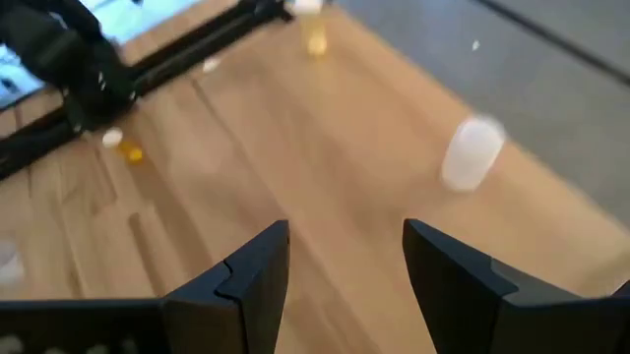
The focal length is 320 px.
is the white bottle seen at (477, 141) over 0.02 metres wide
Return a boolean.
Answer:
true
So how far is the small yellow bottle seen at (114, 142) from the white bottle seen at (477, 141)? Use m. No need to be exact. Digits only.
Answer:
0.51
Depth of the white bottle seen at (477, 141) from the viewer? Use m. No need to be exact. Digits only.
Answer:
0.22
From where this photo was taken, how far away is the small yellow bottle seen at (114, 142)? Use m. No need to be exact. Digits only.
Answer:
0.49
